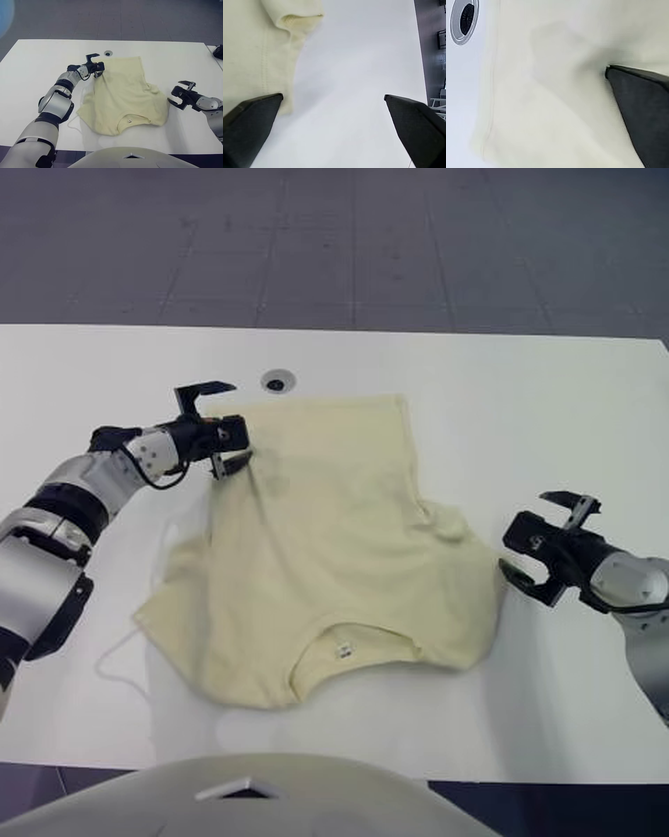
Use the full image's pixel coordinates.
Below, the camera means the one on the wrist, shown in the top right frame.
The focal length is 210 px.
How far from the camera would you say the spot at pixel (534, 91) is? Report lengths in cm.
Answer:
13.6 centimetres
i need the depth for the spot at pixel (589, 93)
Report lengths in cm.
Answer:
11.0 centimetres
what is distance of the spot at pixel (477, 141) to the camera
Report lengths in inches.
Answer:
7.6 inches
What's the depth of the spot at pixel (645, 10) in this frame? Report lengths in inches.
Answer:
3.8 inches
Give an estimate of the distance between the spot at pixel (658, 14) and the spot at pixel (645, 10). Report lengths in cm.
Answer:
0.5 centimetres
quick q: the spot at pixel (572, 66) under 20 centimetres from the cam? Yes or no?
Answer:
yes
